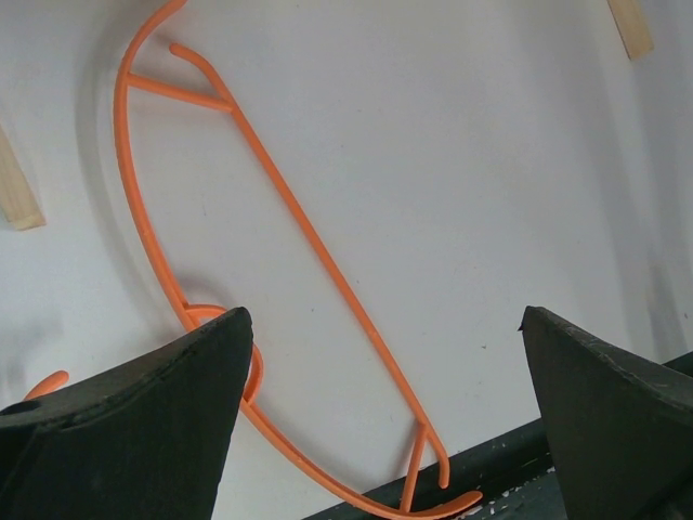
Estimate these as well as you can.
The spot at (44, 271) is at a depth of 24.9 cm.
The front-to-back separation from the spot at (67, 57) back to the spot at (469, 426) is 7.4 cm.
The direct distance between the spot at (80, 98) and the spot at (44, 271) works out to 9.6 cm.
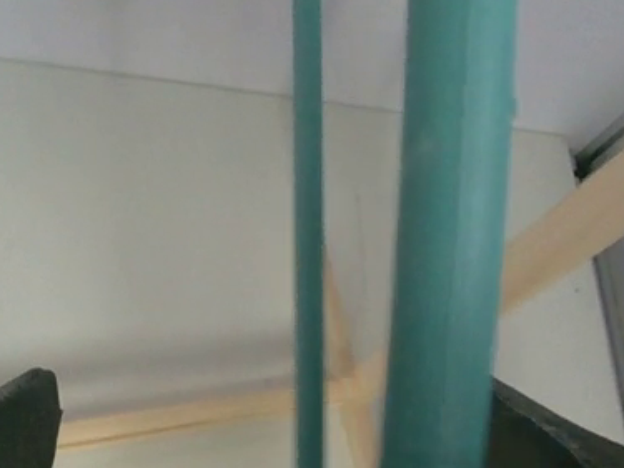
The spot at (55, 177) is at a depth of 54.7 cm.
The front-to-back separation from the spot at (559, 230) back to the spot at (177, 27) is 26.2 cm.
The direct distance between the spot at (55, 177) and the spot at (365, 24) works out to 26.5 cm.
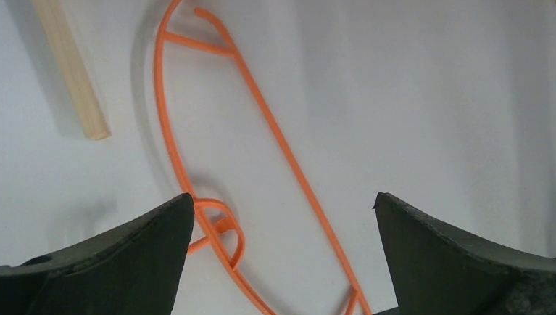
The spot at (141, 297) is at a depth of 9.7 cm.
The front-to-back separation from the spot at (442, 231) back to the spot at (520, 42) is 30.0 cm.
The direct distance between the spot at (443, 195) and the spot at (141, 297) works out to 33.3 cm.
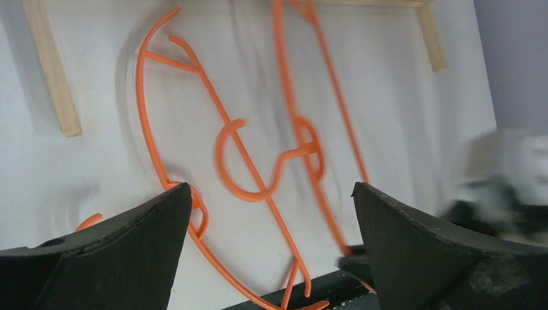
The spot at (158, 55) is at a depth of 28.3 cm.
The front-to-back separation from the spot at (107, 99) back to the spot at (378, 14) is 21.5 cm.
The direct distance between the spot at (257, 209) and the spot at (290, 74) works out to 18.2 cm.
